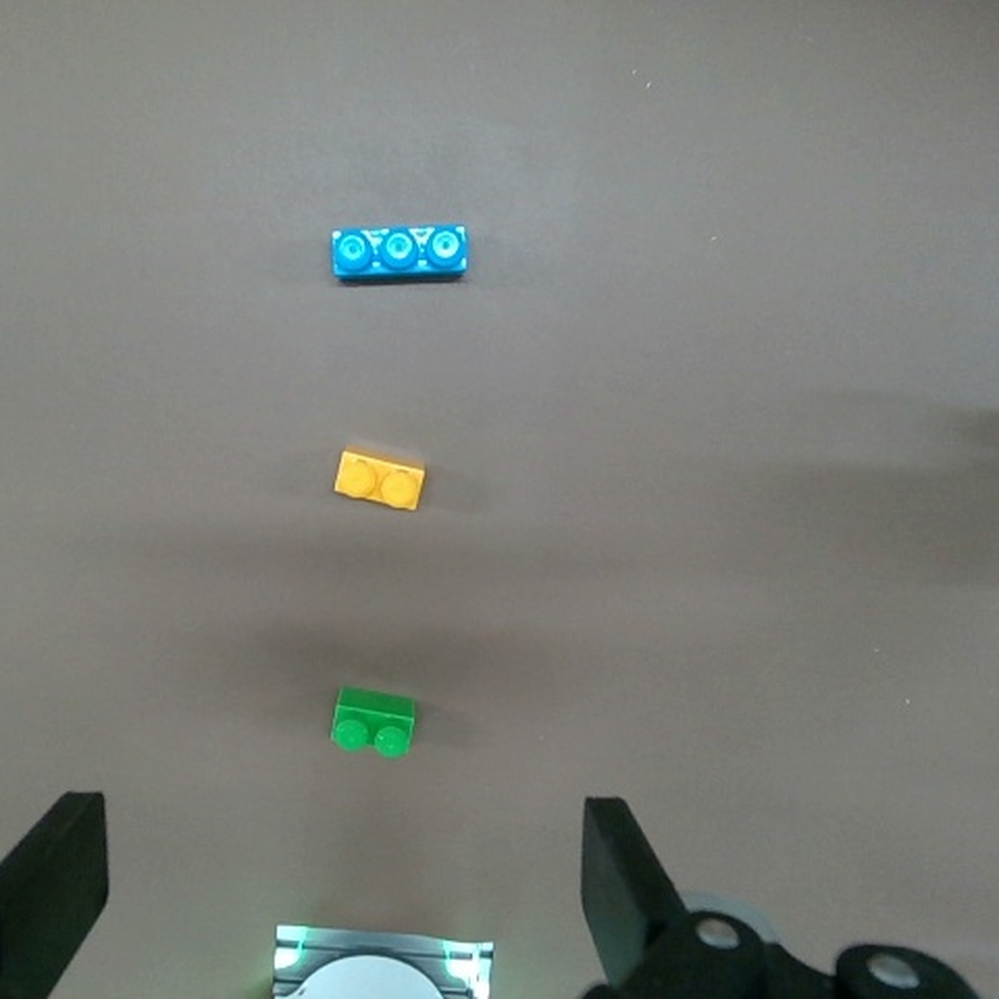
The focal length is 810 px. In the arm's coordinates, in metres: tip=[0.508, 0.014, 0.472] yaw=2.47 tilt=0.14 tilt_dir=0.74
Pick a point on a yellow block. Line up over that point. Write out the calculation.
Yellow block: at (367, 477)
Spot straight below the gripper: (399, 449)
Offset right in the picture ≈ -0.024 m
Offset up in the picture ≈ -0.015 m
Picture right, in the arm's axes = (cos(yaw), sin(yaw)) = (cos(2.47), sin(2.47)) = (-0.783, 0.622)
Picture up, in the arm's axes = (-sin(yaw), cos(yaw)) = (-0.622, -0.783)
Move = offset right · picture right + offset up · picture up = -0.024 · (-0.783, 0.622) + (-0.015) · (-0.622, -0.783) = (0.028, -0.003) m
New position = tip + move = (0.508, 0.014) + (0.028, -0.003) = (0.536, 0.011) m
Distance to move = √(0.028² + (-0.003)²) = 0.028 m
Lined up to begin with (within 0.02 m)? 0.028 ≥ 0.02, so no
